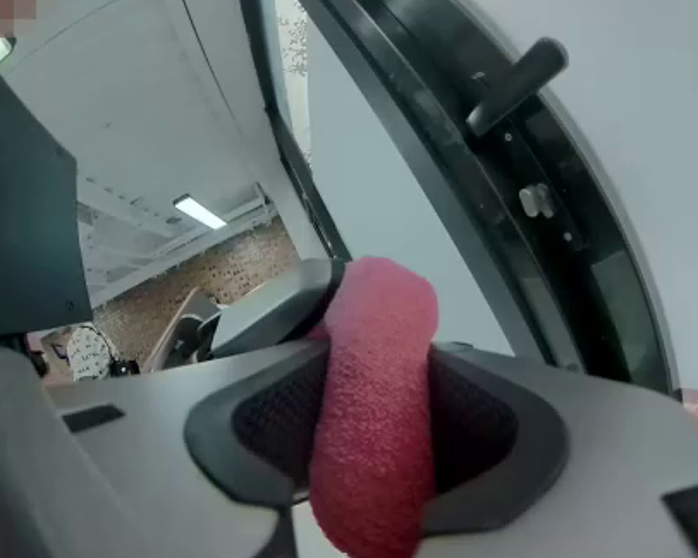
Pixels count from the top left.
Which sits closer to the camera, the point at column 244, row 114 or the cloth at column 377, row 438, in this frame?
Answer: The cloth at column 377, row 438
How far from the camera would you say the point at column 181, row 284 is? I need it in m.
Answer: Approx. 3.94 m
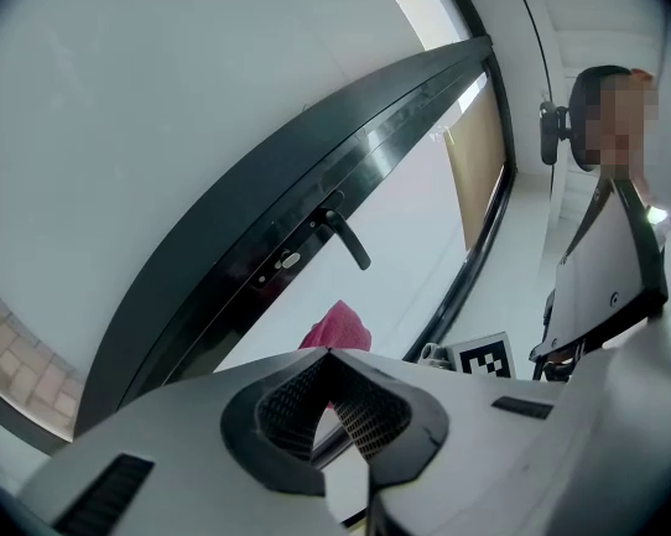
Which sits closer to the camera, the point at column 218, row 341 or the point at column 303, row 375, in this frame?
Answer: The point at column 303, row 375
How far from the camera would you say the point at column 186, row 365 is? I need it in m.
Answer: Approx. 0.22 m
